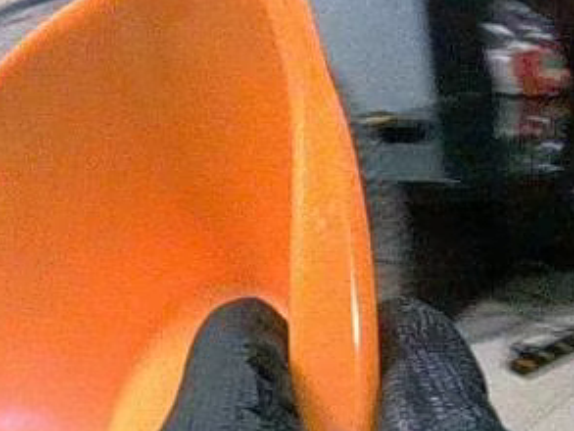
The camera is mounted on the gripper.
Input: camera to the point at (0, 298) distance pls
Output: 182 millimeters or so.
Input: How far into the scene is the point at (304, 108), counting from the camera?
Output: Roughly 88 millimeters.
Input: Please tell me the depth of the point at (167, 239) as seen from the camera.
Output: I'd say 159 millimeters.
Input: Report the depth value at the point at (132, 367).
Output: Looks like 178 millimeters.
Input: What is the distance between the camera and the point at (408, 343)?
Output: The point at (408, 343) sits about 76 millimeters away.
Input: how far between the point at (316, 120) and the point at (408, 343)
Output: Close to 26 millimeters.
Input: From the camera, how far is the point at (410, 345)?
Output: Depth: 75 millimeters.
